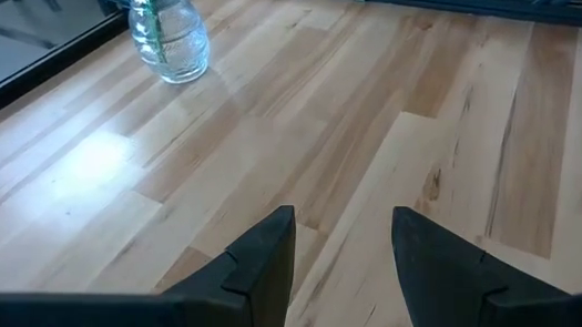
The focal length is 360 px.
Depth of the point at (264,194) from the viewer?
around 281 mm
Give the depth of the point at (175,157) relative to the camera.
around 325 mm
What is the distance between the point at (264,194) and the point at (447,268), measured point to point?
around 218 mm
